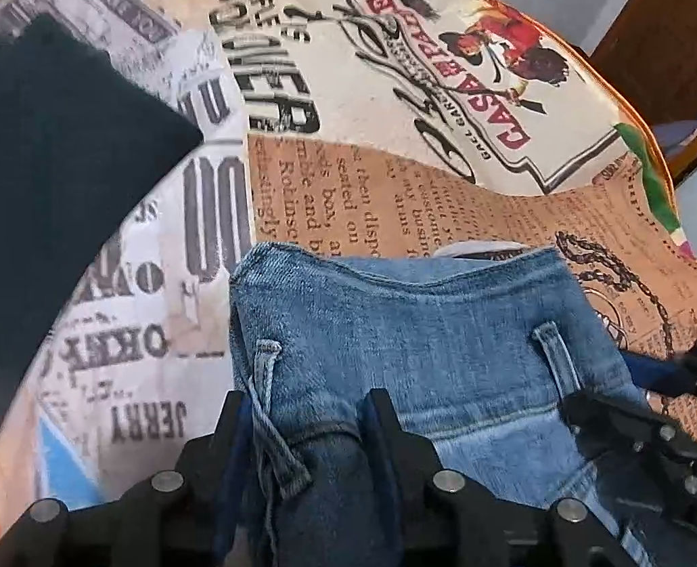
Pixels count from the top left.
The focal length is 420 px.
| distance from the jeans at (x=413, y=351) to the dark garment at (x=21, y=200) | 9.1 in. |
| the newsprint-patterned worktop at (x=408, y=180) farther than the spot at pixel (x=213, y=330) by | 3.0 in. |
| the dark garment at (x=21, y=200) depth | 7.4 in. |
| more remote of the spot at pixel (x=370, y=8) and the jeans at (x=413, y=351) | The spot at pixel (x=370, y=8). |
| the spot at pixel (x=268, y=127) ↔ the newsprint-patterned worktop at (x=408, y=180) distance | 3.4 in. |
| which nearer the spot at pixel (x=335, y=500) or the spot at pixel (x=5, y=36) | The spot at pixel (x=335, y=500). |
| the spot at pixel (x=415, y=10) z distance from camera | 16.4 in. |
